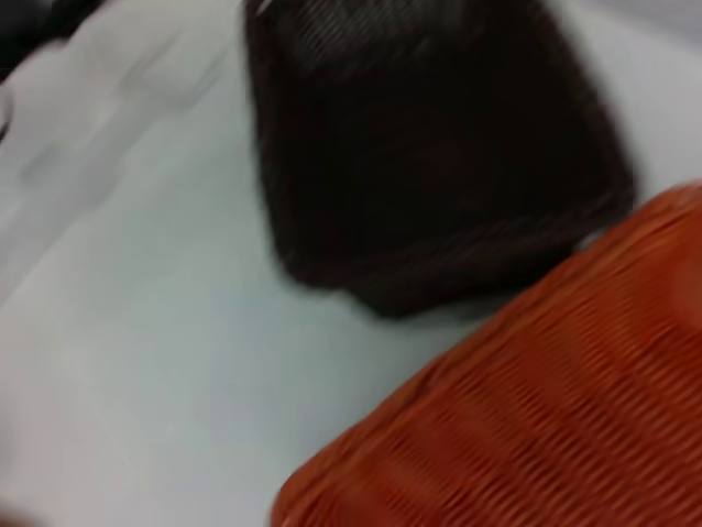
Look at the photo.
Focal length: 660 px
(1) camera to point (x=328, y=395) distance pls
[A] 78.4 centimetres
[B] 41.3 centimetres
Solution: [B]
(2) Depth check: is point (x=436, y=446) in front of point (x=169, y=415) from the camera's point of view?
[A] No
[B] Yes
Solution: [B]
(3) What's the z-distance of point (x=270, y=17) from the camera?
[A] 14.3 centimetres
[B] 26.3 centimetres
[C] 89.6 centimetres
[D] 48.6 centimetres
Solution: [D]
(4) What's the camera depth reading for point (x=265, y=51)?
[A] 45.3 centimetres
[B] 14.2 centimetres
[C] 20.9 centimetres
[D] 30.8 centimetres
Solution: [A]
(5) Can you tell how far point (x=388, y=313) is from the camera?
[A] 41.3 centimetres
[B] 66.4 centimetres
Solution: [A]
